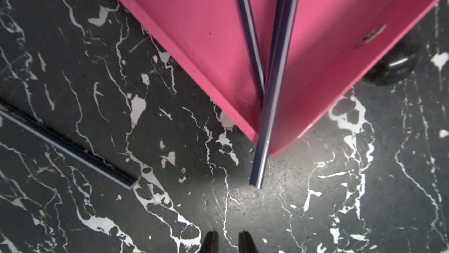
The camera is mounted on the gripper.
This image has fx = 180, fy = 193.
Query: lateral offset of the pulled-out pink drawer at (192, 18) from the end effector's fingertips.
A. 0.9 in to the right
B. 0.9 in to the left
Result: B.
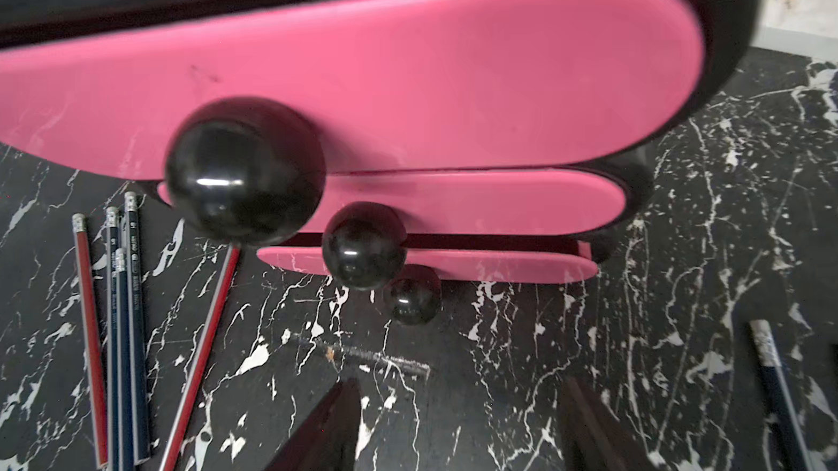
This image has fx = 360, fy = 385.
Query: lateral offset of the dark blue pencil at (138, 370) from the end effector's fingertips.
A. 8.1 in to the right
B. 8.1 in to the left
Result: B.
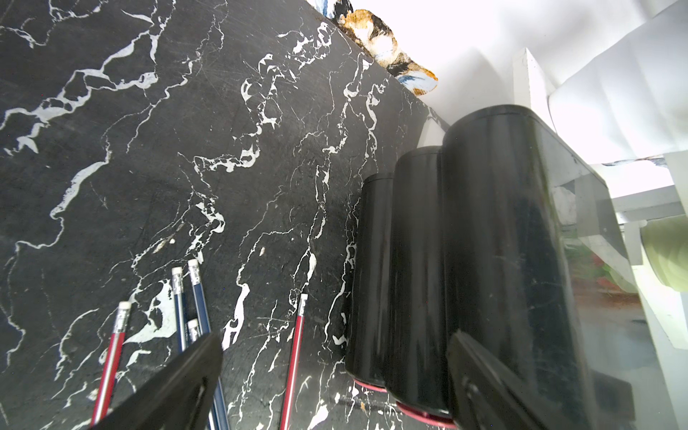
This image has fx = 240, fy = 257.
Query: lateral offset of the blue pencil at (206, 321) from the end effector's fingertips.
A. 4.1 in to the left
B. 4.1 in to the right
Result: A.
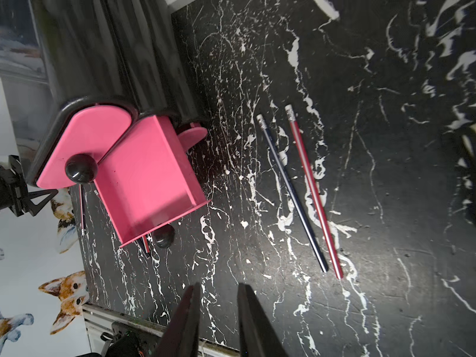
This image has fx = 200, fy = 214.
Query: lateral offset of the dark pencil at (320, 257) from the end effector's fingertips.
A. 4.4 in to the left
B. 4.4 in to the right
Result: B.
